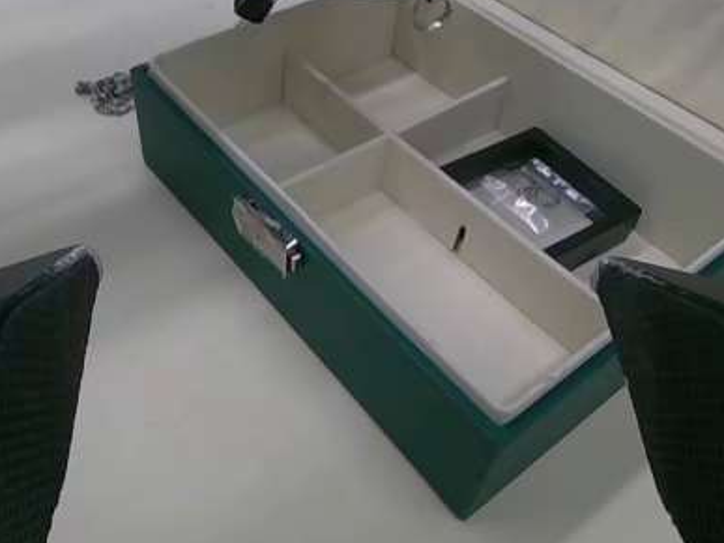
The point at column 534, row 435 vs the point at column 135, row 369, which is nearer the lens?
the point at column 534, row 435

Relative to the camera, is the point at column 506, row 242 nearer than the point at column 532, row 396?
no

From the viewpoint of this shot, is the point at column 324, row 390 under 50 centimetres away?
yes

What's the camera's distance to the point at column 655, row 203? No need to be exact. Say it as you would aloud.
thirty-three centimetres

